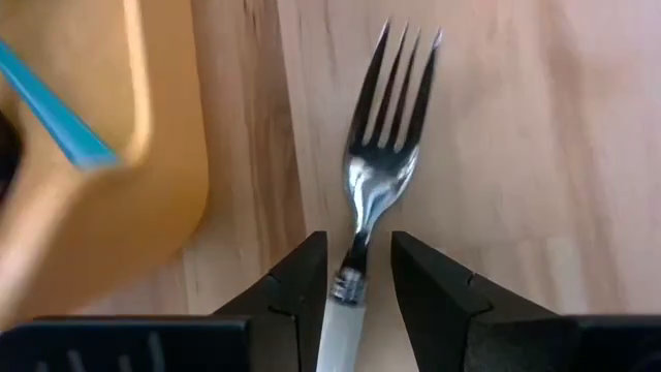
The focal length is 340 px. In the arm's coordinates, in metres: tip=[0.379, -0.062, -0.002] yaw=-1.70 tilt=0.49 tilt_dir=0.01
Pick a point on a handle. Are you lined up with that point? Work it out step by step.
Handle: at (343, 316)
Going straight down, the gripper lands at: (363, 246)
Error right in the image ≈ -0.007 m
Error up in the image ≈ -0.022 m
Image right, in the arm's axes = (cos(yaw), sin(yaw)) = (cos(-1.70), sin(-1.70)) = (-0.129, -0.992)
Image up, in the arm's axes = (-sin(yaw), cos(yaw)) = (0.992, -0.129)
Move = error right × image right + error up × image up = -0.007 × (-0.129, -0.992) + (-0.022) × (0.992, -0.129) = (-0.021, 0.010) m
New position = tip + move = (0.379, -0.062) + (-0.021, 0.010) = (0.358, -0.052) m
Length of the move = √((-0.021)² + 0.010²) = 0.023 m
Lined up (within 0.02 m)? 0.023 ≥ 0.02, so no
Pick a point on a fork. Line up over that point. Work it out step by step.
Fork: at (379, 164)
Going straight down, the gripper lands at: (363, 246)
Error right in the image ≈ 0.005 m
Error up in the image ≈ 0.028 m
Image right, in the arm's axes = (cos(yaw), sin(yaw)) = (cos(-1.70), sin(-1.70)) = (-0.129, -0.992)
Image up, in the arm's axes = (-sin(yaw), cos(yaw)) = (0.992, -0.129)
Move = error right × image right + error up × image up = 0.005 × (-0.129, -0.992) + 0.028 × (0.992, -0.129) = (0.027, -0.009) m
New position = tip + move = (0.379, -0.062) + (0.027, -0.009) = (0.406, -0.071) m
Length of the move = √(0.027² + (-0.009)²) = 0.028 m
Lined up before moving (within 0.02 m)? 0.028 ≥ 0.02, so no
